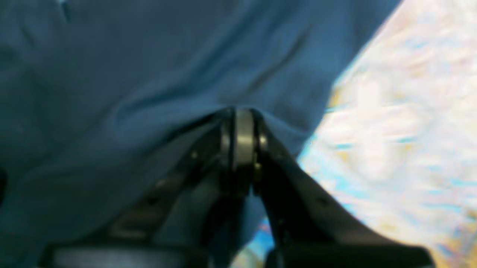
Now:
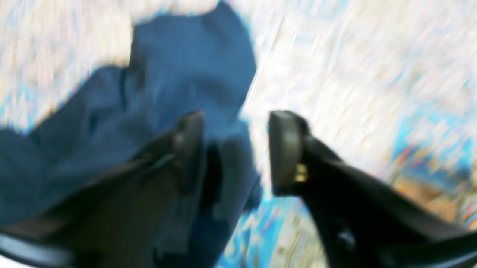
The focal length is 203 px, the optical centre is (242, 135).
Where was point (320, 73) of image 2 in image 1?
[473, 30]
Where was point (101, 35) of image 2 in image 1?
out of view
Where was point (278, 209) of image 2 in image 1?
[375, 195]
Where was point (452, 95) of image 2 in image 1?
out of view
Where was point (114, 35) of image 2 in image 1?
out of view
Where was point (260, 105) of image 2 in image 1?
[379, 51]
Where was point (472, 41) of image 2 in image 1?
out of view
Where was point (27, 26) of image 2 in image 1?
out of view
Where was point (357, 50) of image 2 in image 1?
out of view
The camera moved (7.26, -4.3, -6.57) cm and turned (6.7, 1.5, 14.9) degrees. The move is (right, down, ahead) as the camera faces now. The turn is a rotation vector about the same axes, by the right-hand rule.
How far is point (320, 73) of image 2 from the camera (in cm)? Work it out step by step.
In image 1: (473, 30)
Lens distortion: too large to triangulate
Estimated depth ≈ 25.7 cm
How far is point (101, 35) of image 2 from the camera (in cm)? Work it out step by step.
In image 1: out of view, so can't triangulate
Estimated depth ≈ 30.3 cm
